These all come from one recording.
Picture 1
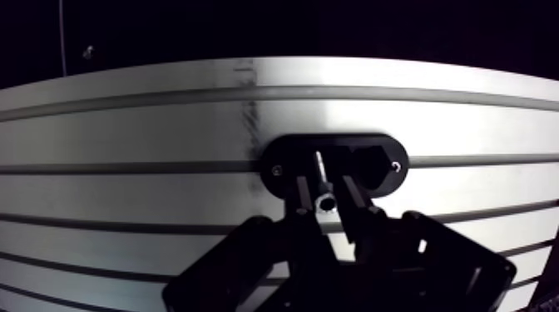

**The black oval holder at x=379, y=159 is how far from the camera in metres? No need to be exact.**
about 0.20 metres

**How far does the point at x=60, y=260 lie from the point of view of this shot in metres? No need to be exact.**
about 0.25 metres

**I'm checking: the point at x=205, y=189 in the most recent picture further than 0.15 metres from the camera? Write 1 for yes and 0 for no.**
1

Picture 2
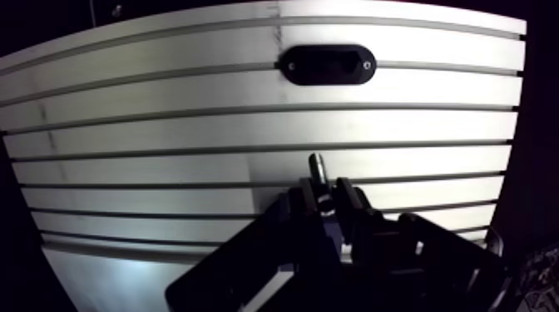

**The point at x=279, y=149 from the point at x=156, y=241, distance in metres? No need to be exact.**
about 0.25 metres

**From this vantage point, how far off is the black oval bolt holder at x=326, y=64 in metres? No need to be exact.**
about 0.33 metres

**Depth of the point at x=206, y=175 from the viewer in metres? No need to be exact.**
about 0.41 metres

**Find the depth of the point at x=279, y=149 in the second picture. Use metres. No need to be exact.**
about 0.39 metres

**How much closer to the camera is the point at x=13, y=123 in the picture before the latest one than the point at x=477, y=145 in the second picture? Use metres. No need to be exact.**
0.15 metres

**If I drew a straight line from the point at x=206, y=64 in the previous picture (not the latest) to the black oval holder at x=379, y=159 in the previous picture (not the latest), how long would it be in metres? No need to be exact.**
about 0.13 metres

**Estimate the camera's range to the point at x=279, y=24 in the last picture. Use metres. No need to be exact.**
about 0.33 metres

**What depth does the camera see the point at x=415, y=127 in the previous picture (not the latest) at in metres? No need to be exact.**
about 0.21 metres

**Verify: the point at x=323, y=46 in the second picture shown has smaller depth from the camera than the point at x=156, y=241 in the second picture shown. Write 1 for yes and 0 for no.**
1

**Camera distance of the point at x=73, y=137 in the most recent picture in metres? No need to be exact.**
about 0.39 metres

